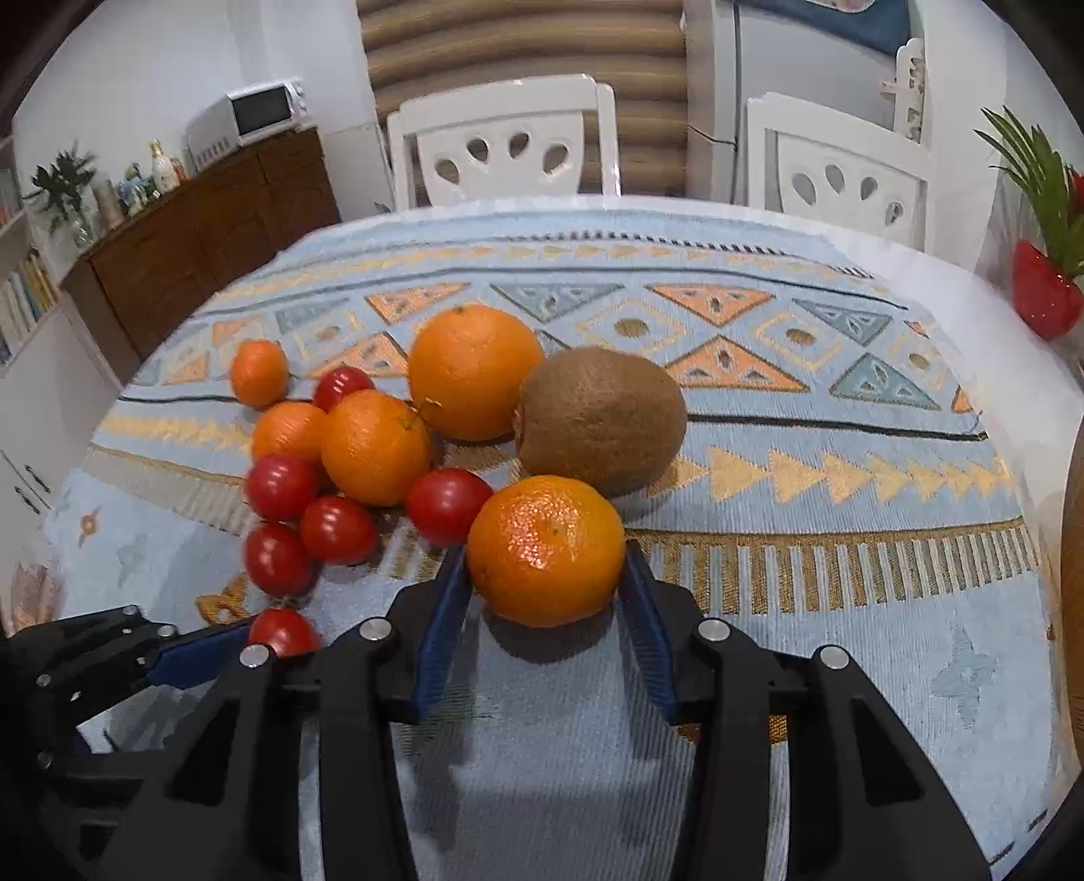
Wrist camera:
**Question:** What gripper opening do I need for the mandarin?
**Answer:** around 4.3 centimetres

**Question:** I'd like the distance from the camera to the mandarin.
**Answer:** around 10.1 centimetres

